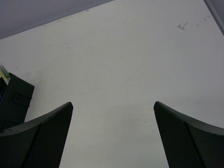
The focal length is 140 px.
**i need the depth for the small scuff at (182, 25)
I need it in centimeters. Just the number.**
45.5

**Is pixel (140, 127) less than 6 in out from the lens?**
No.

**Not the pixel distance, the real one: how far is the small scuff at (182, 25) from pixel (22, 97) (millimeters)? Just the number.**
597

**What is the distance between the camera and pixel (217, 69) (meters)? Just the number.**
0.362

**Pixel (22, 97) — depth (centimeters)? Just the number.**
47.6

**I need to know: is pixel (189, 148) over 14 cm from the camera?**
No.

